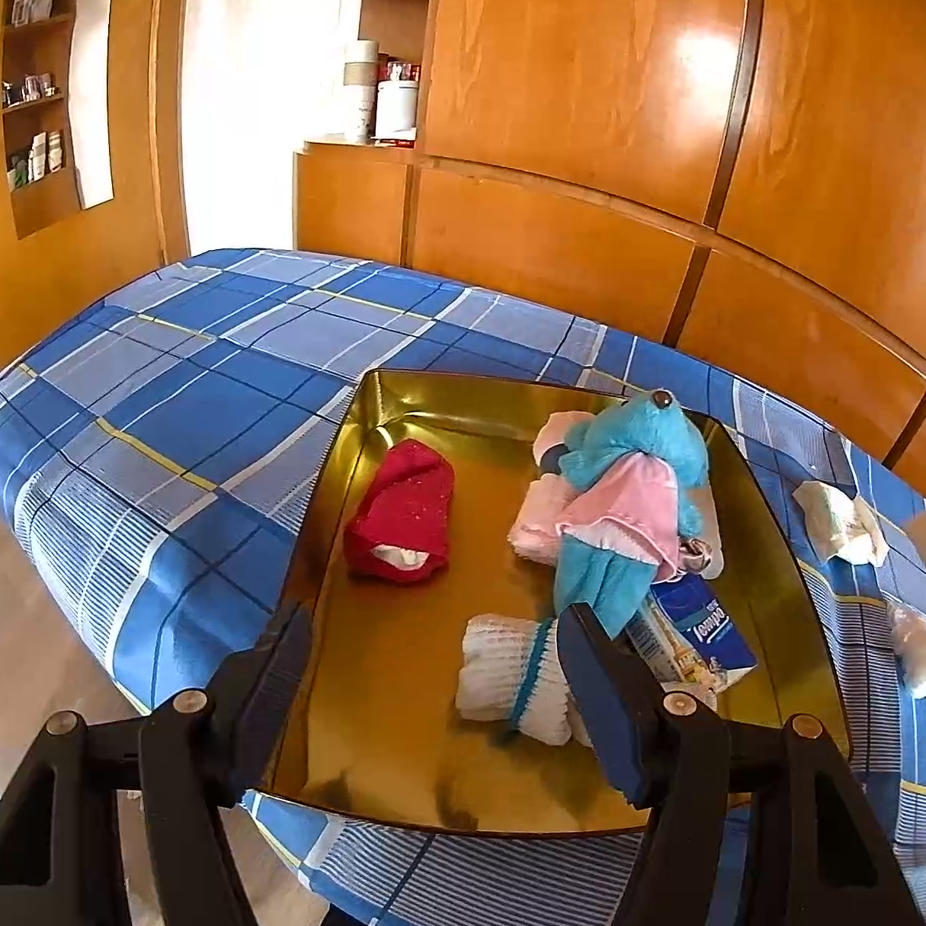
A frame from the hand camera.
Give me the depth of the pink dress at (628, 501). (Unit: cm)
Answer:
Approximately 20.9 centimeters.
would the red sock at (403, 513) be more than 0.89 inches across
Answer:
yes
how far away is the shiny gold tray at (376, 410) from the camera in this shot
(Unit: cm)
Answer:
Somewhere near 33.4 centimeters.
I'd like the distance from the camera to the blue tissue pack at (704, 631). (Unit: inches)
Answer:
That's 8.0 inches.
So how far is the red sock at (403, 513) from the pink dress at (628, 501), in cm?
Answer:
That's roughly 11.4 centimeters.
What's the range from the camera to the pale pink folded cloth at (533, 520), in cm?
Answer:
It's roughly 24.7 centimeters from the lens.
